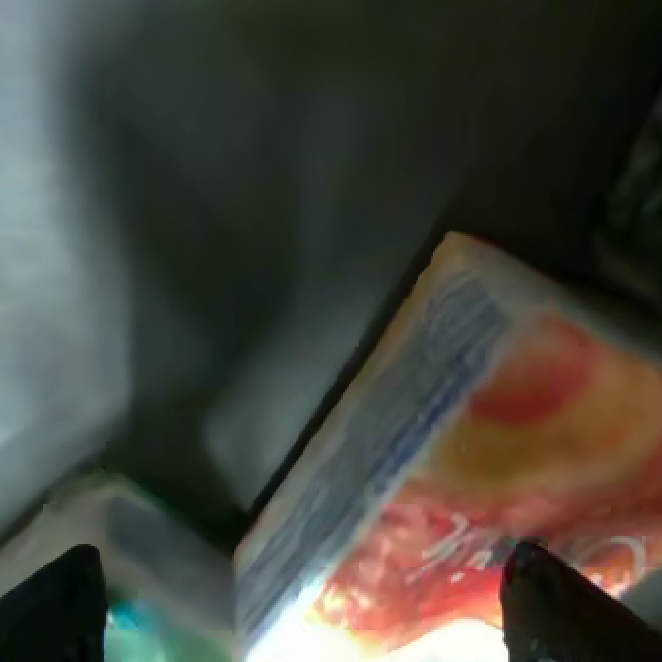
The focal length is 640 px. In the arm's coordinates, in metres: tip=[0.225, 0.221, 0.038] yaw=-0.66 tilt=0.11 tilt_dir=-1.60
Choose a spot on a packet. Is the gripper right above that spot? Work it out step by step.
Packet: pixel (513, 430)
Going straight down, the gripper lands at: (294, 582)
Offset right in the image ≈ 0.027 m
Offset up in the image ≈ 0.029 m
Image right, in the arm's axes = (cos(yaw), sin(yaw)) = (cos(-0.66), sin(-0.66)) = (0.790, -0.613)
Image up, in the arm's axes = (-sin(yaw), cos(yaw)) = (0.613, 0.790)
Move = offset right × image right + offset up × image up = 0.027 × (0.790, -0.613) + 0.029 × (0.613, 0.790) = (0.039, 0.006) m
New position = tip + move = (0.225, 0.221) + (0.039, 0.006) = (0.264, 0.227) m
Distance to move = √(0.039² + 0.006²) = 0.039 m
Lined up (within 0.02 m)? 0.039 ≥ 0.02, so no
